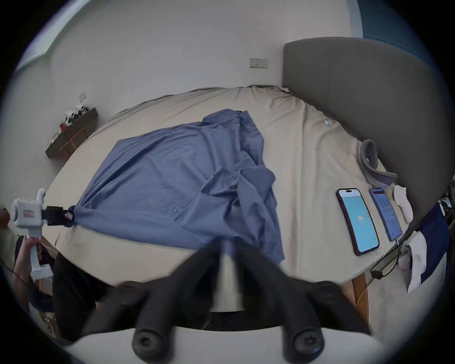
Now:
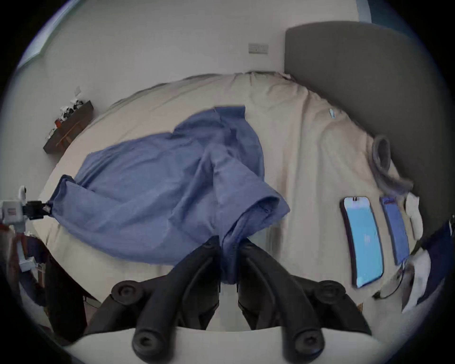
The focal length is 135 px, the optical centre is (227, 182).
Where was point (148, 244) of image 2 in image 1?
[191, 228]
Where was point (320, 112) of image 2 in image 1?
[316, 123]
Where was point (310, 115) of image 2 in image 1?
[308, 125]
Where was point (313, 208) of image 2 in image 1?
[316, 196]
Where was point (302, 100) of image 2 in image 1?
[301, 112]
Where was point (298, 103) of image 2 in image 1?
[298, 115]
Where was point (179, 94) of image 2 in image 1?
[188, 106]
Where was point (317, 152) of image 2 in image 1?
[316, 156]
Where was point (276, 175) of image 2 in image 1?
[286, 174]
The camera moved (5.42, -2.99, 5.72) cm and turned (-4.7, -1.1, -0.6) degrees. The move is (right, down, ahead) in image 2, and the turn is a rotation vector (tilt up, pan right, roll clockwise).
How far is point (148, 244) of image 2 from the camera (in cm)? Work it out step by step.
Match in image 1: (191, 228)
Lens distortion: too large to triangulate
Estimated depth ≈ 15.4 cm
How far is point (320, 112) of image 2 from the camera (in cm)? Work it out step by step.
Match in image 1: (316, 123)
Lens distortion: too large to triangulate
Estimated depth ≈ 39.4 cm
